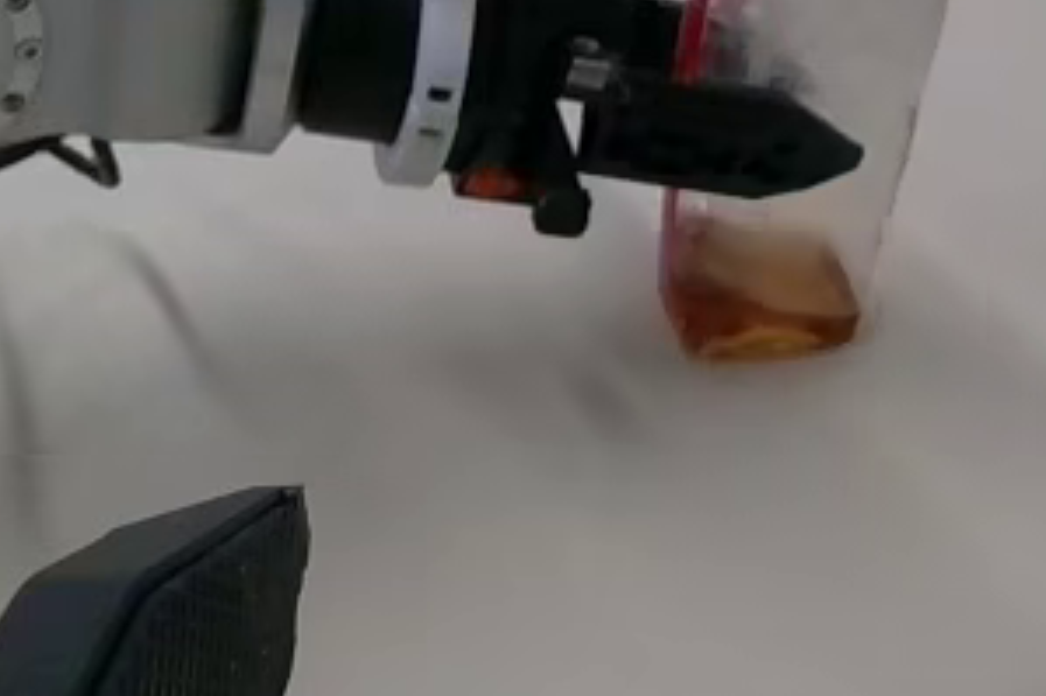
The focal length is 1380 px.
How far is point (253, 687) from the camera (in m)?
0.092
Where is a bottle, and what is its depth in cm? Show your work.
Position in the image: (809, 85)
Edge pixels: (687, 34), (925, 77)
Apparent size = sqrt((925 - 687)**2 + (77 - 34)**2) = 242 px
Real size ~ 6.4 cm
Depth = focal length * real size / apparent size = 1380 * 6.4 / 242 = 36.5 cm
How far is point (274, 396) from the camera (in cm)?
37.2
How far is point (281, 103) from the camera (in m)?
0.333
